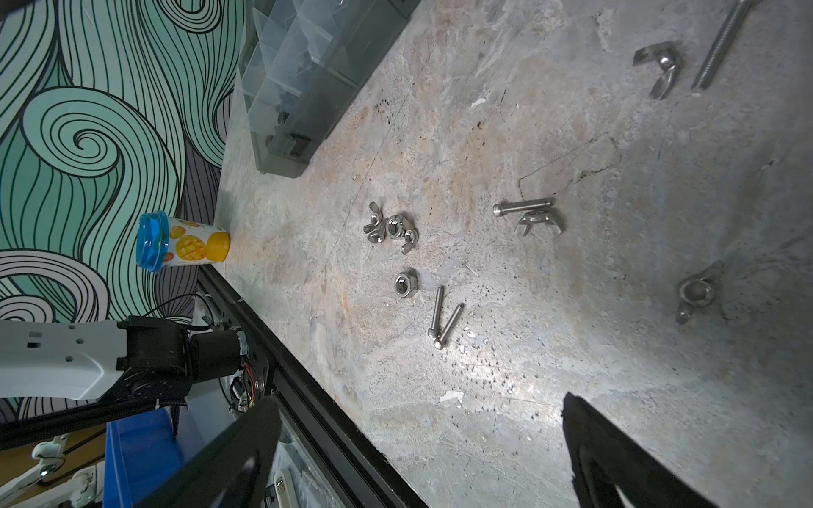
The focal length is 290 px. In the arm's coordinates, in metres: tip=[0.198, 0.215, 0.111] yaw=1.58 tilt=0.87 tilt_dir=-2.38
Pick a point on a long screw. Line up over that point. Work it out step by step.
Long screw: at (458, 309)
Going straight down, the gripper lands at: (524, 357)
Gap right in the picture ≈ -0.044 m
Gap up in the picture ≈ 0.025 m
Picture right, in the arm's axes = (cos(yaw), sin(yaw)) = (cos(1.58), sin(1.58)) = (-0.009, 1.000)
Picture up, in the arm's axes = (-sin(yaw), cos(yaw)) = (-1.000, -0.009)
Move = gap right · picture right + gap up · picture up = -0.044 · (-0.009, 1.000) + 0.025 · (-1.000, -0.009) = (-0.025, -0.044) m
Target = tip + move = (0.198, 0.215) + (-0.025, -0.044) = (0.173, 0.171) m
Distance to move = √((-0.025)² + (-0.044)²) = 0.051 m
Already lined up (within 0.02 m)? 0.051 ≥ 0.02, so no
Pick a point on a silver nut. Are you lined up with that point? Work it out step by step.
Silver nut: at (405, 281)
Going straight down, the gripper lands at: (524, 357)
Gap right in the picture ≈ -0.097 m
Gap up in the picture ≈ 0.045 m
Picture right, in the arm's axes = (cos(yaw), sin(yaw)) = (cos(1.58), sin(1.58)) = (-0.009, 1.000)
Picture up, in the arm's axes = (-sin(yaw), cos(yaw)) = (-1.000, -0.009)
Move = gap right · picture right + gap up · picture up = -0.097 · (-0.009, 1.000) + 0.045 · (-1.000, -0.009) = (-0.044, -0.097) m
Target = tip + move = (0.198, 0.215) + (-0.044, -0.097) = (0.154, 0.118) m
Distance to move = √((-0.044)² + (-0.097)²) = 0.107 m
Lined up (within 0.02 m)? 0.107 ≥ 0.02, so no
